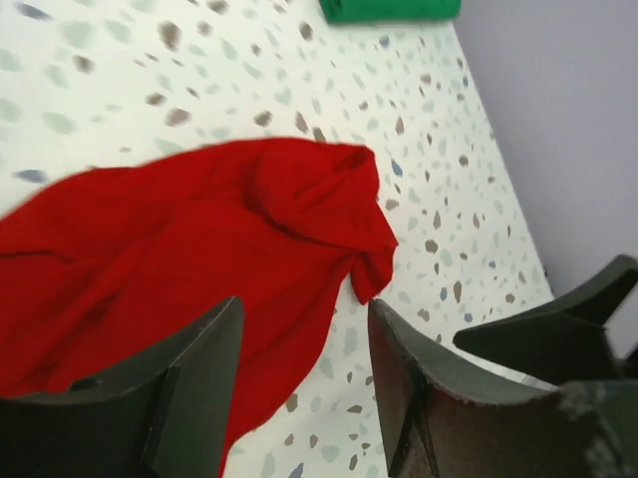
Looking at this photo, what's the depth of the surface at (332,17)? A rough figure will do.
16 inches.
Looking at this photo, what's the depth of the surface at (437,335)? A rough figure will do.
17 inches.
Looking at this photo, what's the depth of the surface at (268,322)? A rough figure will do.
12 inches.
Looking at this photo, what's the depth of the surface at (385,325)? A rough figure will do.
4 inches.
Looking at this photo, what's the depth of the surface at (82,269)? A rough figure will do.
9 inches.
